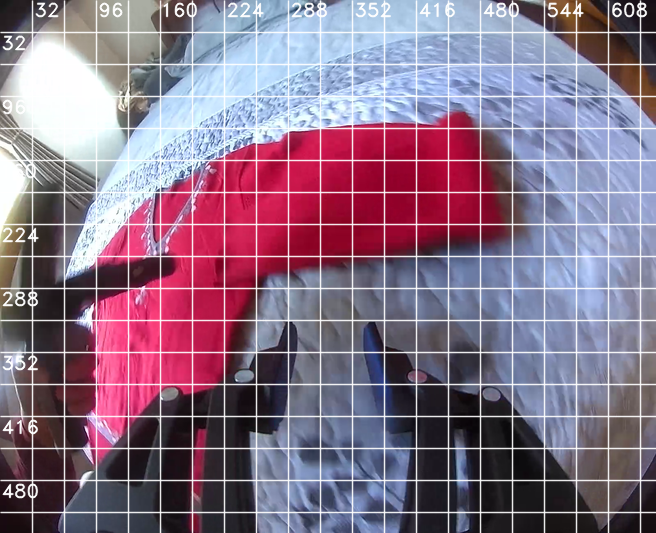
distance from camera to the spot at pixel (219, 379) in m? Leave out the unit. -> 0.177
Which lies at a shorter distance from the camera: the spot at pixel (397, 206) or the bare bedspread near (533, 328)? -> bare bedspread near (533, 328)
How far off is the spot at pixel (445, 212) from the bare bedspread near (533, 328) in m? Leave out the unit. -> 0.090
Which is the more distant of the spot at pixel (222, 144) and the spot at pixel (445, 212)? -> spot at pixel (222, 144)
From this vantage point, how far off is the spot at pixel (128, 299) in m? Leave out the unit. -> 0.298
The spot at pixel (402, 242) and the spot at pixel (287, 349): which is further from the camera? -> spot at pixel (402, 242)
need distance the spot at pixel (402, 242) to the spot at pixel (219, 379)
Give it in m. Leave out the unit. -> 0.174
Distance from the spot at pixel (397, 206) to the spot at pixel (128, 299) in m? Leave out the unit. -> 0.391
